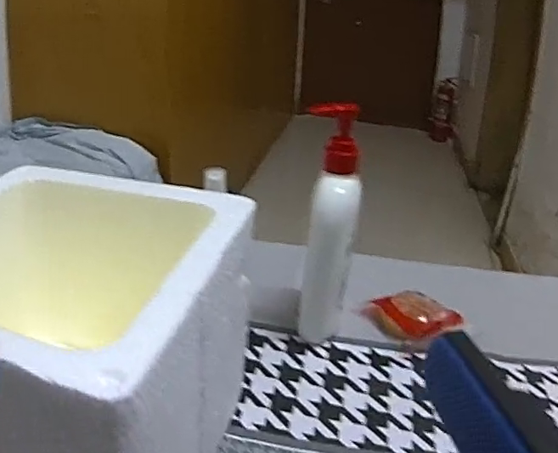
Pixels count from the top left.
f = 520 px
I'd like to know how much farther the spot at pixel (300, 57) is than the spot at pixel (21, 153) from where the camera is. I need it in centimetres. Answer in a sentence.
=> The depth gap between the spot at pixel (21, 153) and the farther spot at pixel (300, 57) is 241 centimetres.
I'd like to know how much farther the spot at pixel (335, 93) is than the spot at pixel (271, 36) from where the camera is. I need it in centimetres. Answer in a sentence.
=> The depth gap between the spot at pixel (271, 36) and the farther spot at pixel (335, 93) is 111 centimetres.
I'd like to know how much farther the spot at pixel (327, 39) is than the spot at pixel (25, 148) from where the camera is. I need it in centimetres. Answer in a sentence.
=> The depth gap between the spot at pixel (25, 148) and the farther spot at pixel (327, 39) is 229 centimetres.
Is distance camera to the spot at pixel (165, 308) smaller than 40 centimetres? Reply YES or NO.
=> YES
